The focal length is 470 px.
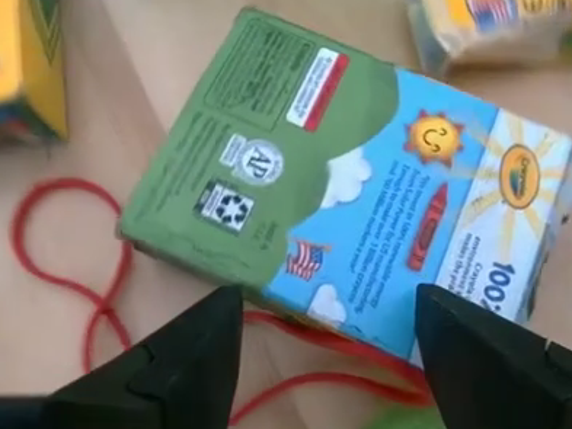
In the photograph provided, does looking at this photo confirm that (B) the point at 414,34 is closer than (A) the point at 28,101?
No

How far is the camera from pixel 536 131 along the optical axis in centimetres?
12.2

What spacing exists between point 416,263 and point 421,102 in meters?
0.044

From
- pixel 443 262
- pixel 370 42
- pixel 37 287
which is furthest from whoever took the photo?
pixel 370 42

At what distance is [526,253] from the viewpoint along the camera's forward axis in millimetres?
112

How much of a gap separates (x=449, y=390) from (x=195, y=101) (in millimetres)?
90

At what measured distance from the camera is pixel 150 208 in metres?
0.114

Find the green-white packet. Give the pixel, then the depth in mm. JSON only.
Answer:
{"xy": [350, 186], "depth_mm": 117}

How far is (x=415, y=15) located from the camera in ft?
0.500

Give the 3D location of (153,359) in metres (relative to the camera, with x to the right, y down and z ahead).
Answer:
(-0.020, 0.022, 0.069)

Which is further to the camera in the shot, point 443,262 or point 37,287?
point 37,287

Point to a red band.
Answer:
(74,274)

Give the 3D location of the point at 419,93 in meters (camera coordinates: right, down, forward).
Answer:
(0.035, -0.032, 0.125)

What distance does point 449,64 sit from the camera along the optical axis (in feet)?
0.477

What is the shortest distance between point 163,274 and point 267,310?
35mm

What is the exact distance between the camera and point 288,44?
130 millimetres

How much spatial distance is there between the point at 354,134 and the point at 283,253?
0.119 ft

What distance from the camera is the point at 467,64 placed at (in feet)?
0.523

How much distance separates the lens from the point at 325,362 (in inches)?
5.08
